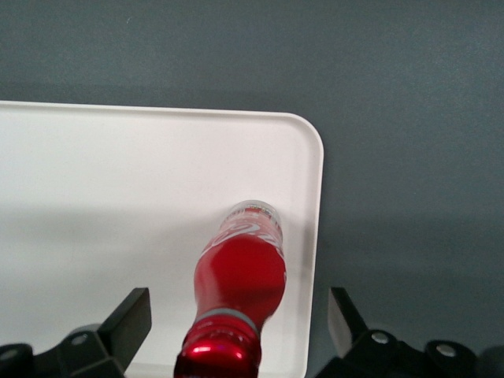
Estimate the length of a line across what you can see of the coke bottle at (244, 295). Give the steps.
Real size: about 4.3 cm
Opposite edges: (194, 285), (279, 303)
Apparent size = sqrt((279 - 194)^2 + (303 - 285)^2) = 87 px
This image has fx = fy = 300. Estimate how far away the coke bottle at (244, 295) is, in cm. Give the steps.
Distance = focal length * real size / apparent size = 300 * 4.3 / 87 = 14.8 cm
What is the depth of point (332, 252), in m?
0.285
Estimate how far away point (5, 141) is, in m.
0.279
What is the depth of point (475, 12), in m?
0.255
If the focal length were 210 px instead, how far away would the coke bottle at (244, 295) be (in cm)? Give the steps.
Distance = focal length * real size / apparent size = 210 * 4.3 / 87 = 10.4 cm
